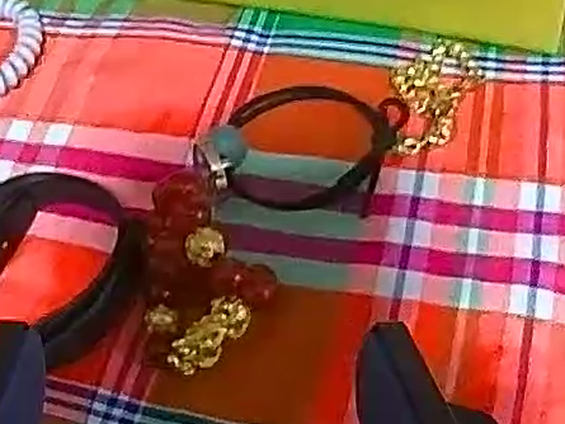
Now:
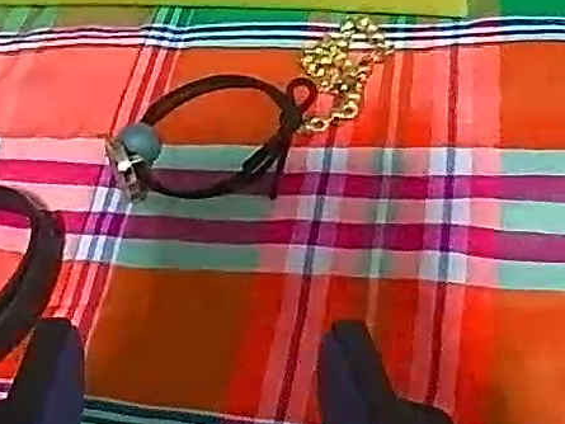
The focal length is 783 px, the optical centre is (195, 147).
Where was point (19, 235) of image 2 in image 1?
[97, 231]
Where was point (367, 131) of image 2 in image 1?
[458, 159]
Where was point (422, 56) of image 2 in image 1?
[513, 89]
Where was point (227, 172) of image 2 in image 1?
[318, 186]
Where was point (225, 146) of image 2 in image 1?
[312, 159]
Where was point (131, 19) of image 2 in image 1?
[215, 17]
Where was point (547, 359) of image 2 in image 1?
out of view
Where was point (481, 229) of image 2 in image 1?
out of view
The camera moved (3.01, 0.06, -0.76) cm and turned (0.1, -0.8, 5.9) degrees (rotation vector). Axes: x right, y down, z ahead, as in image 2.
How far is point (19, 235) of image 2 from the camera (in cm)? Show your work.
Match in image 1: (97, 231)
Lens distortion: small
Without the rotation = (97, 231) rotated by (-0.1, 0.8, -5.9) degrees = (117, 241)
Disparity in x = 117 - 19 = 98 px
Pixels from centre = 117 - 195 = -78 px
Depth = (focal length * move right - pixels from centre * move ahead) / disparity = (783 * 3.01 - (-78) * (-0.76)) / 98 = (2356.83 - 59.28) / 98 = 2297.55 / 98 = 23.4 cm
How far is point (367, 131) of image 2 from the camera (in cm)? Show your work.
Match in image 1: (458, 159)
Lens distortion: too large to triangulate
Depth: about 23.2 cm
